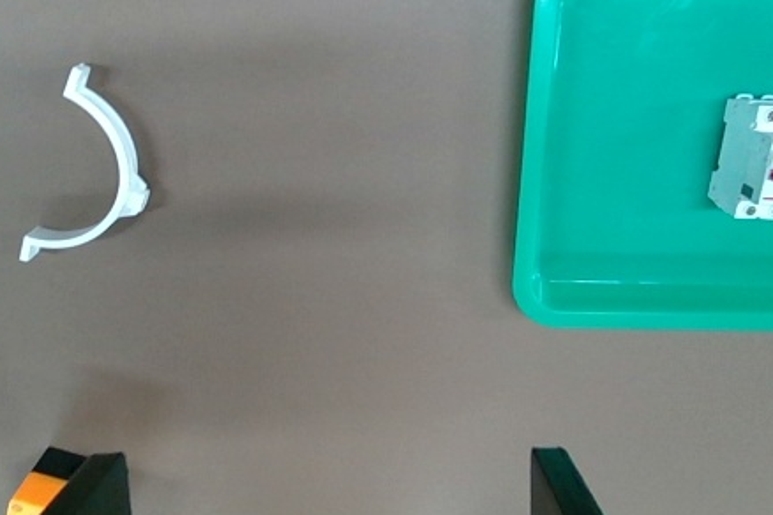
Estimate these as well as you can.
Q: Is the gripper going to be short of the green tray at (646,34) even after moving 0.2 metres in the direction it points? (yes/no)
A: Yes
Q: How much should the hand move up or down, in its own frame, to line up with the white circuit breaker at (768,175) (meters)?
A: Up: 0.054 metres
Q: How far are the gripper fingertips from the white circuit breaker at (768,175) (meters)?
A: 0.373 metres
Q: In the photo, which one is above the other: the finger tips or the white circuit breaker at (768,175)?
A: The white circuit breaker at (768,175)
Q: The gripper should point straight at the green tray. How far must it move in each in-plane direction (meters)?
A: Right: 0.198 metres, then up: 0.146 metres
